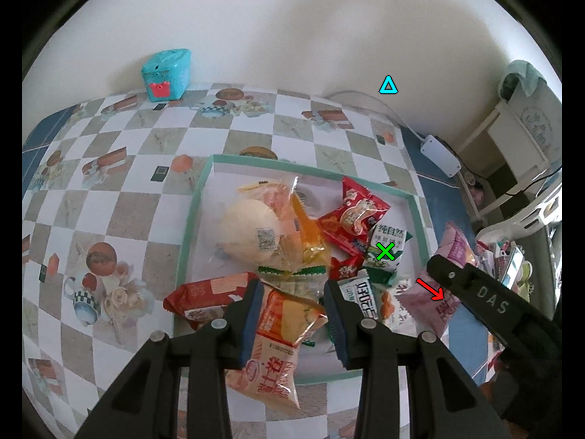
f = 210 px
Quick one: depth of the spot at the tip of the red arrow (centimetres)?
12

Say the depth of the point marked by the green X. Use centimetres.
22

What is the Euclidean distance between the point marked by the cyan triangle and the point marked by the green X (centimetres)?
37

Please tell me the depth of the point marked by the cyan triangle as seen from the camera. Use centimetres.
33

